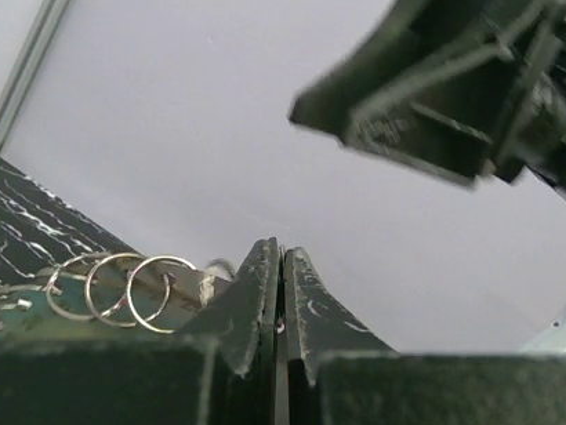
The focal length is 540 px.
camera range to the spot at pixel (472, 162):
0.245 m
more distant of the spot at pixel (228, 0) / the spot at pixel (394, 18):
the spot at pixel (228, 0)
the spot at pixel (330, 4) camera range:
0.774 m
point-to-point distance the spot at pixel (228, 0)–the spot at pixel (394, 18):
0.612 m
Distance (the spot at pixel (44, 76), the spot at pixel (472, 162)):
0.832 m
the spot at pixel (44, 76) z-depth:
0.890 m
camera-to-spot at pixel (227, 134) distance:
0.836 m
